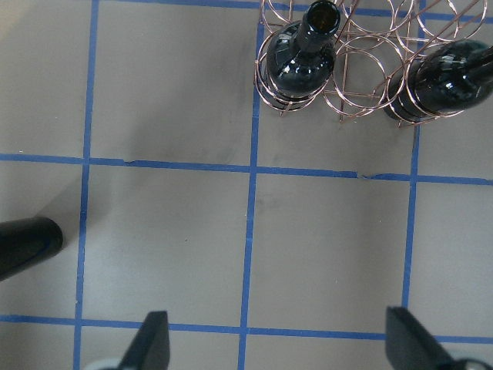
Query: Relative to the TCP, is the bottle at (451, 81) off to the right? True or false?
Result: True.
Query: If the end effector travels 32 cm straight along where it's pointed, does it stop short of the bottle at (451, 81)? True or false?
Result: False.
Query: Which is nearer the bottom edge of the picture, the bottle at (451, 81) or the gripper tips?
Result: The gripper tips.
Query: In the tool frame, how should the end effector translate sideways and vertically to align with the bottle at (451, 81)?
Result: Right: 18.8 cm, up: 14.3 cm.
